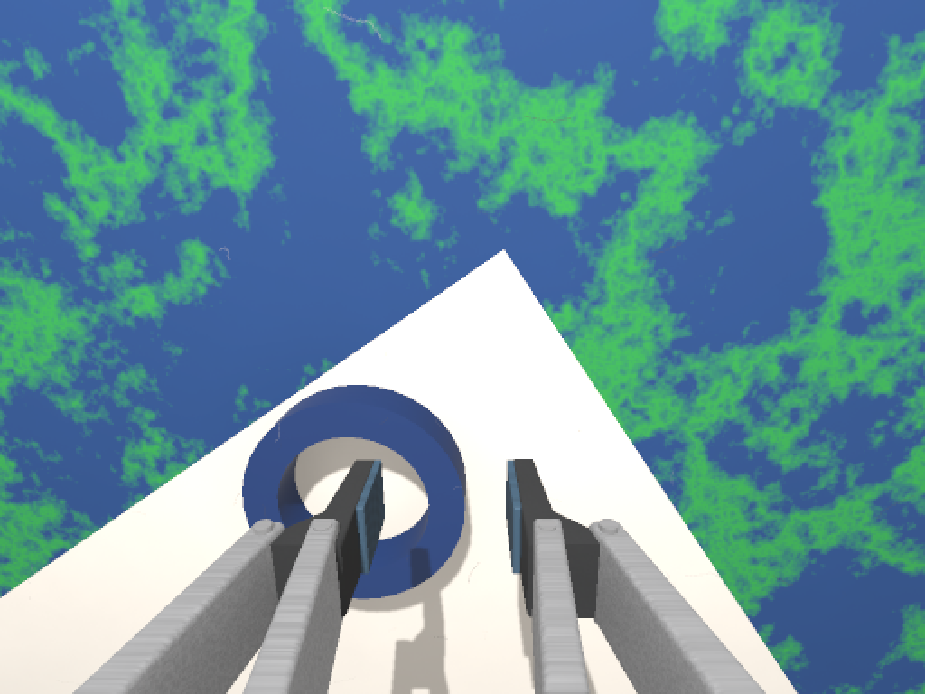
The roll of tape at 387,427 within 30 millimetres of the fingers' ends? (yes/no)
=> No.
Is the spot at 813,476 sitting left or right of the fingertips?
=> Right.
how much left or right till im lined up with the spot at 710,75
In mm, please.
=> Right 110 millimetres.
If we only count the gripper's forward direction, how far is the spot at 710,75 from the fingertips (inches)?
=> 3.5 inches.
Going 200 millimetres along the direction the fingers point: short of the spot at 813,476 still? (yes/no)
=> No.
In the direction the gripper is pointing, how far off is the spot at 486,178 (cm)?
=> 9.0 centimetres.
